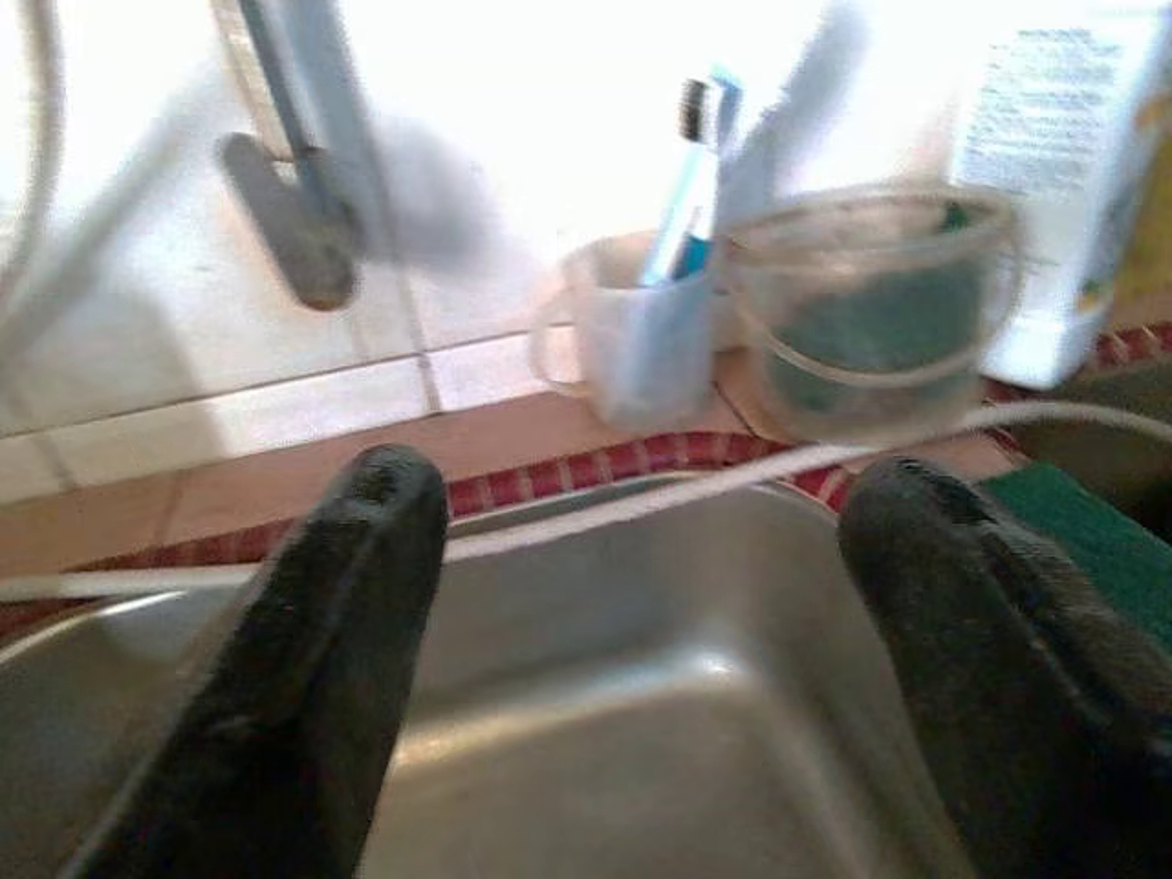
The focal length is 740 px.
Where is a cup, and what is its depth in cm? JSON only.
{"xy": [641, 337], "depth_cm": 32.3}
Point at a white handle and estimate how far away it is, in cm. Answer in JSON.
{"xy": [539, 334], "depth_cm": 37.2}
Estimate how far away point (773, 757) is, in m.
0.363
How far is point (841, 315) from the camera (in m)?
0.287
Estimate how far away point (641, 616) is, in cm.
37.2
